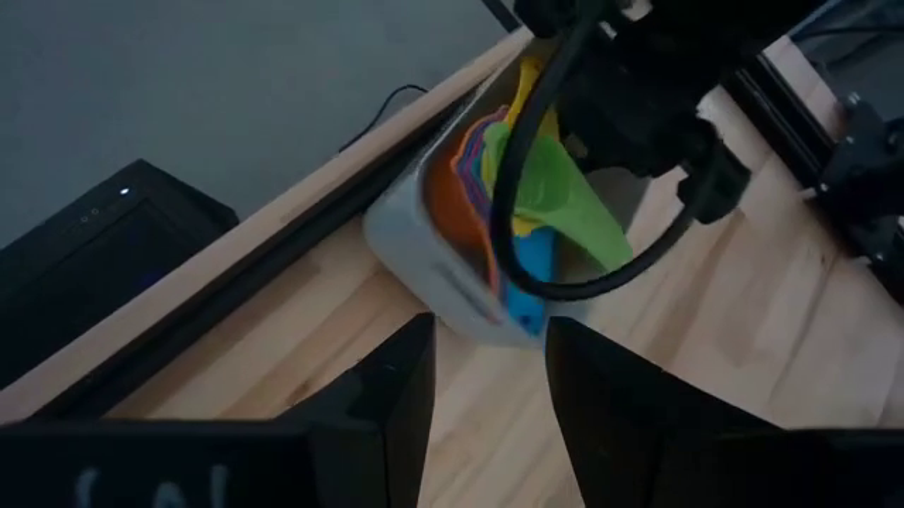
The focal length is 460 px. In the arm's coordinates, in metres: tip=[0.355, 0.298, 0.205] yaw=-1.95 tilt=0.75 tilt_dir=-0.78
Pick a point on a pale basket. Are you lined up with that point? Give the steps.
Pale basket: at (425, 240)
Where the gripper would land if it went straight down: (360, 386)
Error right in the image: about 0.016 m
Error up in the image: about 0.072 m
Image right, in the arm's axes = (cos(yaw), sin(yaw)) = (cos(-1.95), sin(-1.95)) = (-0.370, -0.929)
Image up, in the arm's axes = (-sin(yaw), cos(yaw)) = (0.929, -0.370)
Move = error right * image right + error up * image up = 0.016 * (-0.370, -0.929) + 0.072 * (0.929, -0.370) = (0.061, -0.042) m
Goal = tip + move = (0.355, 0.298) + (0.061, -0.042) = (0.416, 0.256) m
Length of the move = sqrt(0.061^2 + (-0.042)^2) = 0.074 m
Lined up (within 0.02 m)? 0.074 >= 0.02, so no
